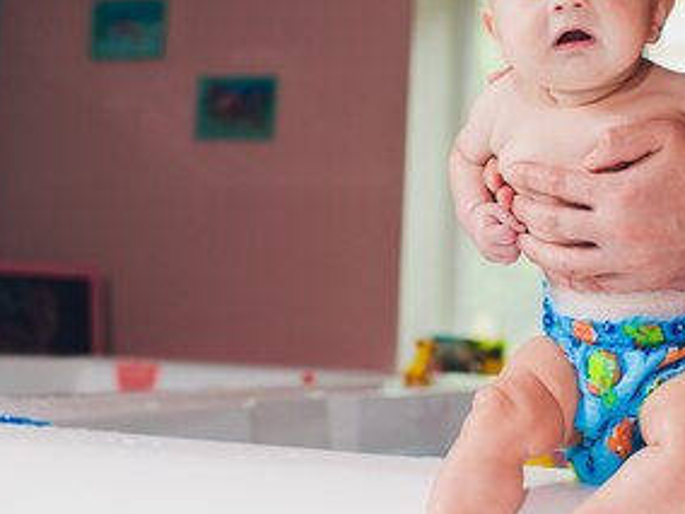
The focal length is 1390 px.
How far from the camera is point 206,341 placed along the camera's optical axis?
476 centimetres

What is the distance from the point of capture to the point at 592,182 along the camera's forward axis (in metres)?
0.87

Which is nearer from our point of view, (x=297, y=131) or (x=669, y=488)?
(x=669, y=488)

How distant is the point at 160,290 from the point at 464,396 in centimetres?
251

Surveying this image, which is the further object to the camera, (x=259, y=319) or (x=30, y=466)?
(x=259, y=319)

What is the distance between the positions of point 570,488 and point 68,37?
434 centimetres

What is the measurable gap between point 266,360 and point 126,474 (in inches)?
144

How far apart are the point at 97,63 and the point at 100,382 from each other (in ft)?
6.08

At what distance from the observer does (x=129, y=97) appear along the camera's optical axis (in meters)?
4.91

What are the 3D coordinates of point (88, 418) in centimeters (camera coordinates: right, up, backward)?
(-31, -19, -170)

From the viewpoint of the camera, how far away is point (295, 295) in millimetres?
4640

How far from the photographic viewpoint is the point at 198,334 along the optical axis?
4.78 meters

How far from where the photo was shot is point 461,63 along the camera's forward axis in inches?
193

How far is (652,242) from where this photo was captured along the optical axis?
86 centimetres

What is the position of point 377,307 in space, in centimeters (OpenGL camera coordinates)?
(11, -16, -452)

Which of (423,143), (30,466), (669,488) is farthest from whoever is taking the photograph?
(423,143)

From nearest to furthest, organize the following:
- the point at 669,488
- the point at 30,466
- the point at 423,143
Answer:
the point at 669,488 → the point at 30,466 → the point at 423,143

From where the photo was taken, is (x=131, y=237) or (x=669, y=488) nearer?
(x=669, y=488)

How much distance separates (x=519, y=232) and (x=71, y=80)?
420 cm

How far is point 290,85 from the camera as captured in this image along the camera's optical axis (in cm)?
467

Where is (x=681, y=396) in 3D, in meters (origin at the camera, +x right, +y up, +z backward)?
(0.22, -0.09, -0.90)

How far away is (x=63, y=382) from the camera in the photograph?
11.2 feet

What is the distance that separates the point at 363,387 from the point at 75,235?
237 cm
